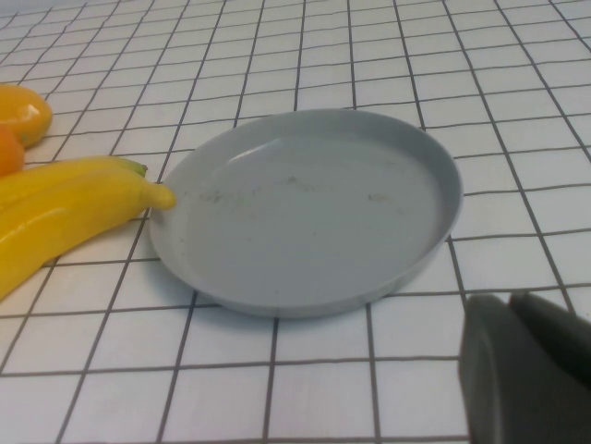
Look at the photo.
<question>Tell me the distance between the camera and pixel (209, 77). Reply in plain English.</question>
<answer>21.0 inches.</answer>
<question>At what distance from the camera does pixel (40, 39) appear? Reply in plain English.</question>
<answer>Approximately 26.6 inches.</answer>
<question>how far pixel (108, 19) from pixel (377, 39)
Reply in plain English.</question>
<answer>Estimated: 13.8 inches.</answer>
<question>From the camera, how far is pixel (377, 39)? Reply in plain English.</question>
<answer>21.3 inches.</answer>
<question>How far away from the viewer does pixel (206, 394) sit? Reply in plain English.</question>
<answer>About 10.7 inches.</answer>
<question>If I'm looking through this camera, how far away is pixel (496, 159)? Reply in plain English.</question>
<answer>It's 14.7 inches away.</answer>
<question>Camera-to-pixel (108, 19) range? Reply in plain English.</question>
<answer>Close to 27.3 inches.</answer>
<question>Next, the distance between pixel (89, 126) and pixel (209, 77). Reply in plain English.</question>
<answer>My estimate is 4.7 inches.</answer>
